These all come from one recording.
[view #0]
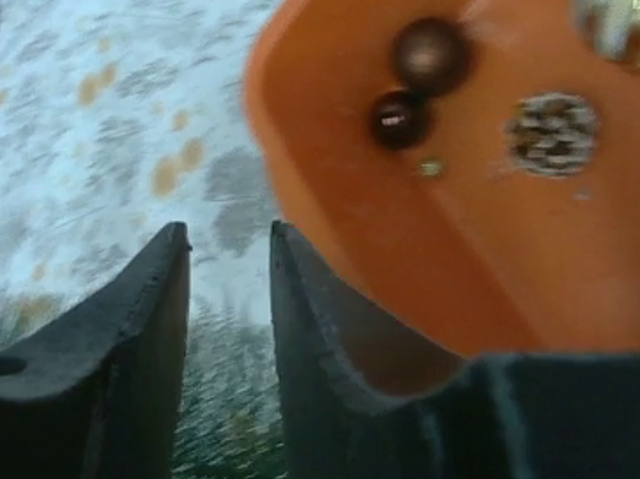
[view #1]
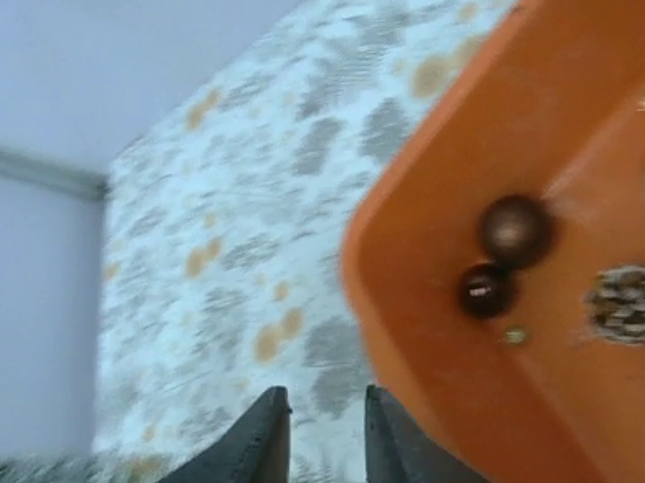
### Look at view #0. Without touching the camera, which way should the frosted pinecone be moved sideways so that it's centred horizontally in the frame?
left

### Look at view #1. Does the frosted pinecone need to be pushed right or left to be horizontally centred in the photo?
left

